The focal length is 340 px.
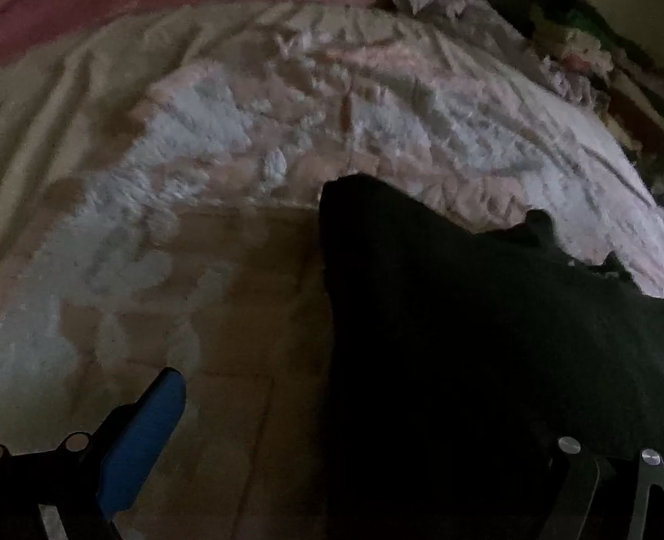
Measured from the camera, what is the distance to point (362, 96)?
27.5 cm

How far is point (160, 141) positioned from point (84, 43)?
322 mm

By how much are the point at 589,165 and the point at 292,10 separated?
553mm

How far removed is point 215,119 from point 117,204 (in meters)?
0.101

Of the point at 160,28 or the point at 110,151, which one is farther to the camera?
the point at 160,28

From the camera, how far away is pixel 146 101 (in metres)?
0.195

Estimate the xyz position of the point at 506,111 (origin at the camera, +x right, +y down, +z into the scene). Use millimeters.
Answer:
(231, -209, 375)

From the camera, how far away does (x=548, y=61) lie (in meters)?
0.656

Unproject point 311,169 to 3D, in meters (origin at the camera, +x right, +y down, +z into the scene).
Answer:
(-0.012, -0.059, 0.194)

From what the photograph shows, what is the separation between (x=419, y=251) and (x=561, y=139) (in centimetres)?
51.1

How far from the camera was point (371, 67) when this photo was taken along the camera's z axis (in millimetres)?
305

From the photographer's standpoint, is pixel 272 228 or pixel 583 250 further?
pixel 583 250

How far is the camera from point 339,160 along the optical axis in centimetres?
21.0

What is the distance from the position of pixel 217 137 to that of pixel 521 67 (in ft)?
2.660

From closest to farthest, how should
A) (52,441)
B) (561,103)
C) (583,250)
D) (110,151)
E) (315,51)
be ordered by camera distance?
(52,441) → (110,151) → (583,250) → (315,51) → (561,103)

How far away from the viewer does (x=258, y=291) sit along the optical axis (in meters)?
0.146

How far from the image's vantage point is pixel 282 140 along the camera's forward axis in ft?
0.710

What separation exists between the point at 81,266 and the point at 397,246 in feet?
0.467

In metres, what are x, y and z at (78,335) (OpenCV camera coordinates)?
(-0.108, 0.027, 0.115)

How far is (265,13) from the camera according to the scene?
41.4cm

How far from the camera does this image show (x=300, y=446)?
0.381 ft

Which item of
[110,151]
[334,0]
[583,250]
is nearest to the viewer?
[110,151]
